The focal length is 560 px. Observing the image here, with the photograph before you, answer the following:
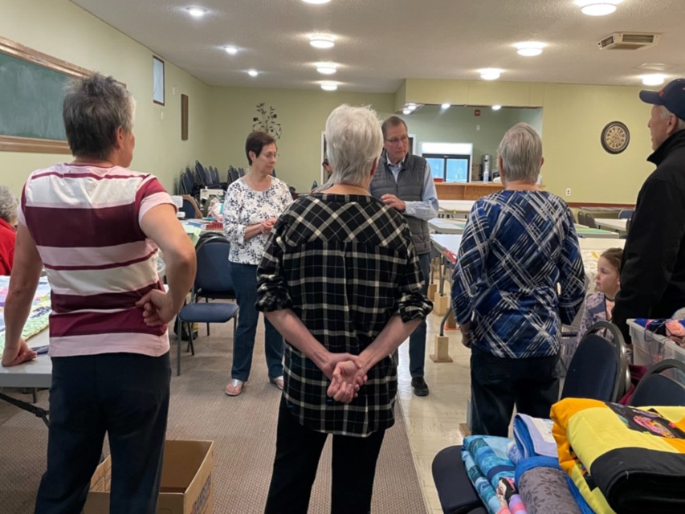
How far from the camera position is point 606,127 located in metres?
8.81

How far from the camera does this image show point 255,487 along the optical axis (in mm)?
2339

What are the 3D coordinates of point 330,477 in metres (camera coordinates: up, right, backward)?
(-0.96, -0.05, -2.46)

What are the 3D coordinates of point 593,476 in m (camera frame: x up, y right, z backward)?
(-0.34, 0.38, -0.85)

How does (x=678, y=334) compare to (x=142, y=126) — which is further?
(x=142, y=126)

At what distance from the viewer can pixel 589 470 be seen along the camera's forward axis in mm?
870

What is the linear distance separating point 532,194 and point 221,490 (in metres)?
1.68

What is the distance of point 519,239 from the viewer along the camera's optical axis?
172cm

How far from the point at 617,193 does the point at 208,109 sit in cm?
726

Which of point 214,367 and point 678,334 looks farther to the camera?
point 214,367

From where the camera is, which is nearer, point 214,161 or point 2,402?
point 2,402

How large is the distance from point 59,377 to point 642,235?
1775 mm

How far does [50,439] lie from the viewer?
141cm

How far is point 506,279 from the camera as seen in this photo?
1766mm

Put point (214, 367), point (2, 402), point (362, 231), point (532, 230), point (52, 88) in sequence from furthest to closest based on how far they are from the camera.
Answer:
point (52, 88), point (214, 367), point (2, 402), point (532, 230), point (362, 231)

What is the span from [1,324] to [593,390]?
1.95m

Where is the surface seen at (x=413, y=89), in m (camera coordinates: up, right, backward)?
(2.57, 1.09, -8.60)

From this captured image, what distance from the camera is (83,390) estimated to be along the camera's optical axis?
1.36 metres

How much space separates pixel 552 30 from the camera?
5182 mm

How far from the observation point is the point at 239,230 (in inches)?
120

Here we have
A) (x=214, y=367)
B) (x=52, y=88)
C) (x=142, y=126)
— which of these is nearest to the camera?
(x=214, y=367)

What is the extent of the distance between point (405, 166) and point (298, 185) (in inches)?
315

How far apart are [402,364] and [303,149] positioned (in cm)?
739
